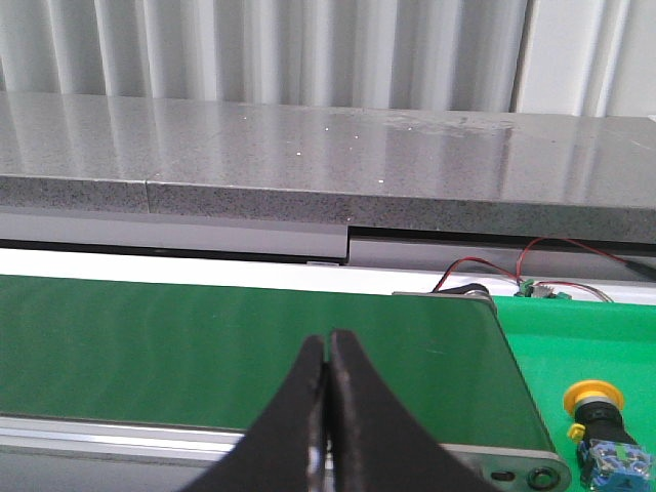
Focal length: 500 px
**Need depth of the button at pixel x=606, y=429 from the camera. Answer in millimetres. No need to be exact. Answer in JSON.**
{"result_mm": 304}

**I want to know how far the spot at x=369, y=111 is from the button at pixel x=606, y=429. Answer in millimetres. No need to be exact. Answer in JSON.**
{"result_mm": 828}

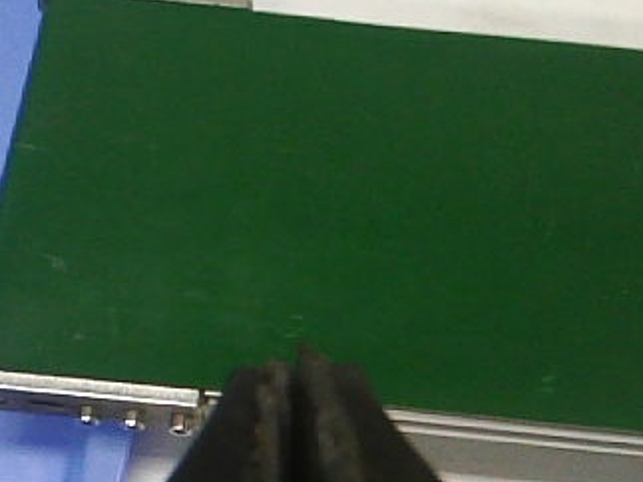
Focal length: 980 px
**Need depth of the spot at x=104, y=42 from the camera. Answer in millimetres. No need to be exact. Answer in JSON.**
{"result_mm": 340}

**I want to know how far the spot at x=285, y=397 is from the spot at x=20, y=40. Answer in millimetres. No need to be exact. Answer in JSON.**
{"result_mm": 352}

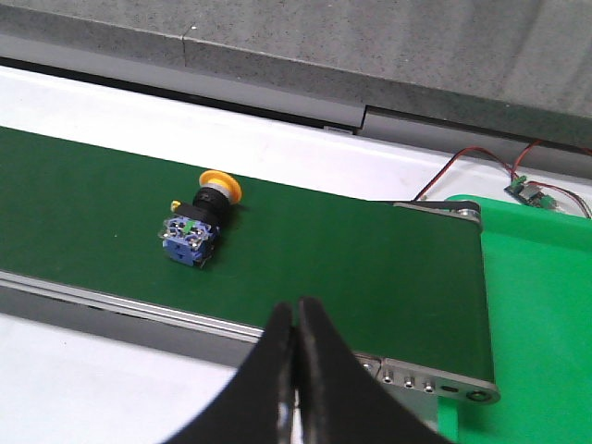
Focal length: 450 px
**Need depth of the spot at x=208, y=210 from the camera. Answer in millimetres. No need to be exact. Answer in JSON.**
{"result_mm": 352}

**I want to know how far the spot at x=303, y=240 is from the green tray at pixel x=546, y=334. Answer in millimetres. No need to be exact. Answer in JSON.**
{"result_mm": 224}

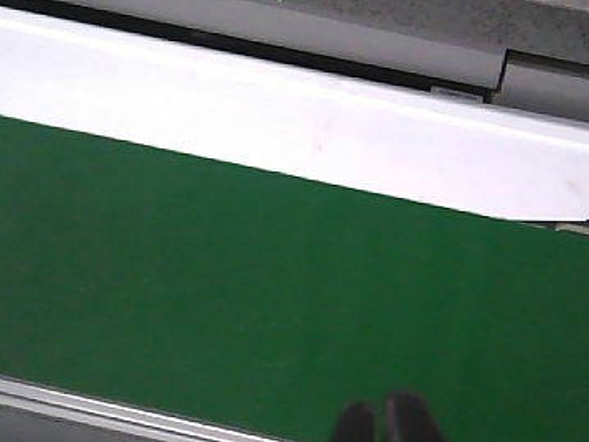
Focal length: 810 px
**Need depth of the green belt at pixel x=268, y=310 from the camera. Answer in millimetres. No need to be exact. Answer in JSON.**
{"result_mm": 358}

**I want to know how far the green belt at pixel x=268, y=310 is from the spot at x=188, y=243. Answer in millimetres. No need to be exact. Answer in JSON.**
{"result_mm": 55}

